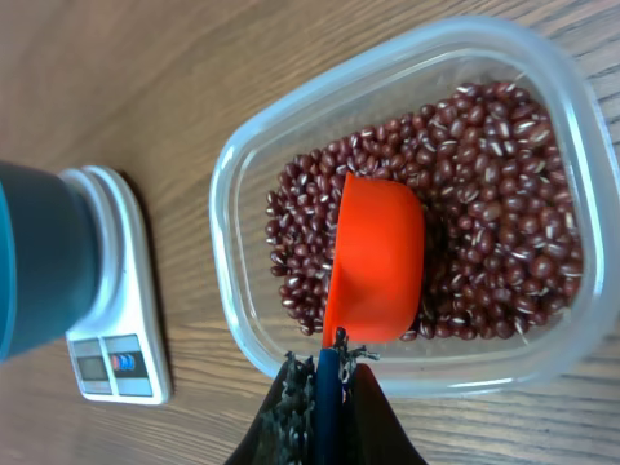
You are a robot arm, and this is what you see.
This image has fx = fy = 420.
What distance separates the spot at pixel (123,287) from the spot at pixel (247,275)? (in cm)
21.0 centimeters
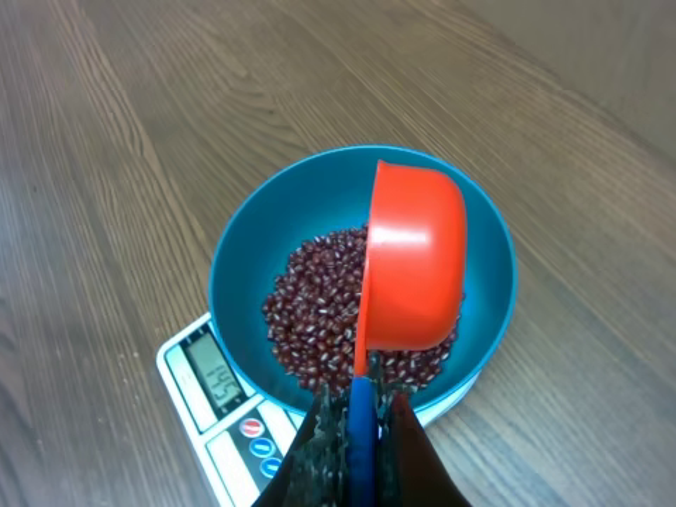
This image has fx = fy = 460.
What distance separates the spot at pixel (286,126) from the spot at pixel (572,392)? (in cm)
34.0 centimeters
